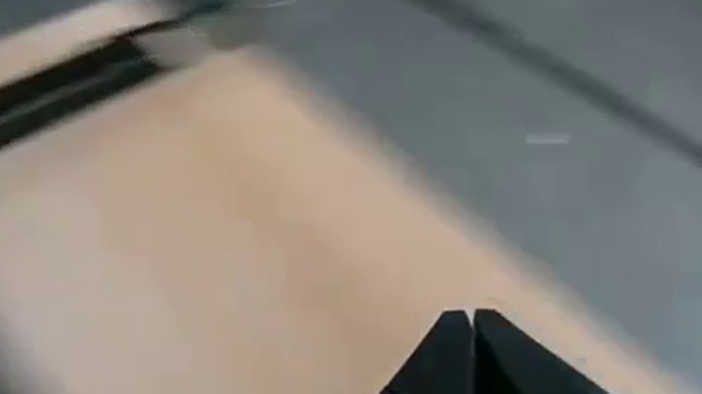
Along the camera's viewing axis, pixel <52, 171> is 19 inches out.
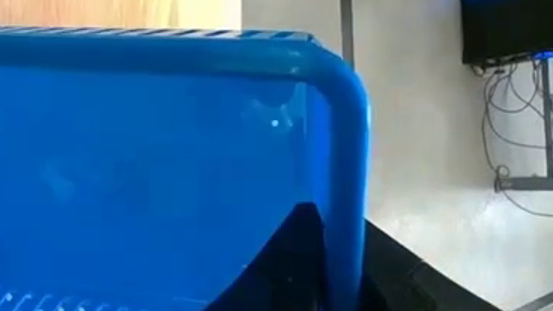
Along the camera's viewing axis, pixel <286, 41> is 3 inches out.
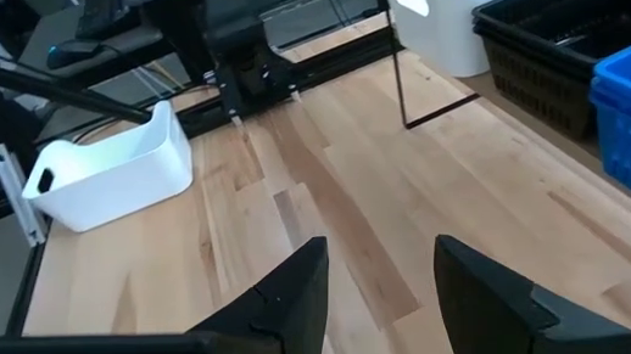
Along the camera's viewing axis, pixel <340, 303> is 15 inches out.
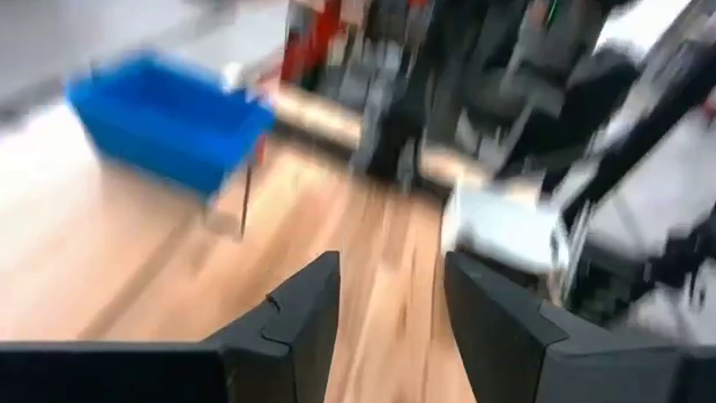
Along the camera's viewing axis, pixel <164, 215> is 21 inches out.
